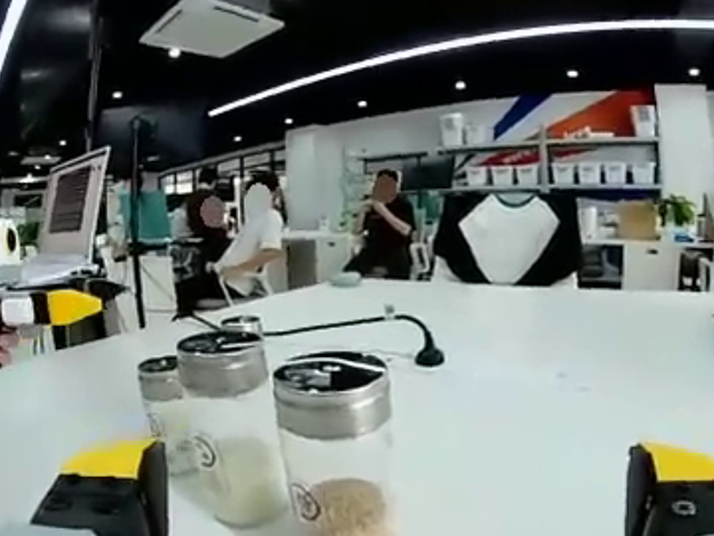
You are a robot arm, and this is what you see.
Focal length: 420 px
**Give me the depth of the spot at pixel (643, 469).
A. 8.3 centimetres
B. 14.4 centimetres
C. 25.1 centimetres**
A. 8.3 centimetres

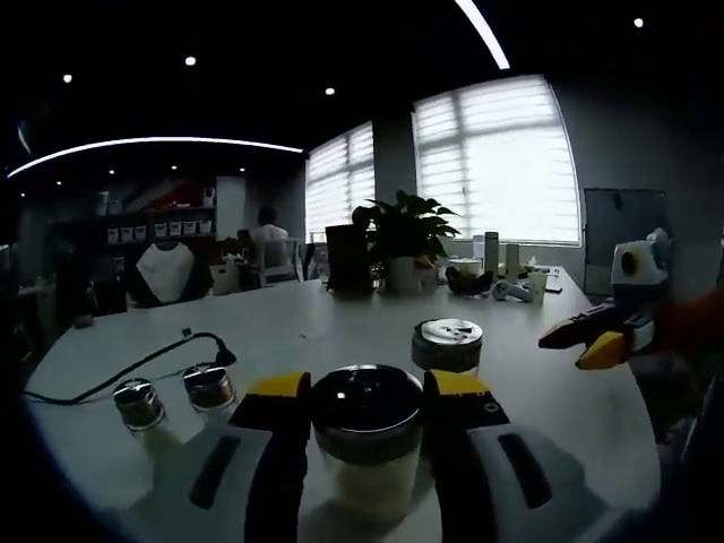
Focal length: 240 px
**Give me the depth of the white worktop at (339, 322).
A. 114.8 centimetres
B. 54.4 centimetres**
B. 54.4 centimetres

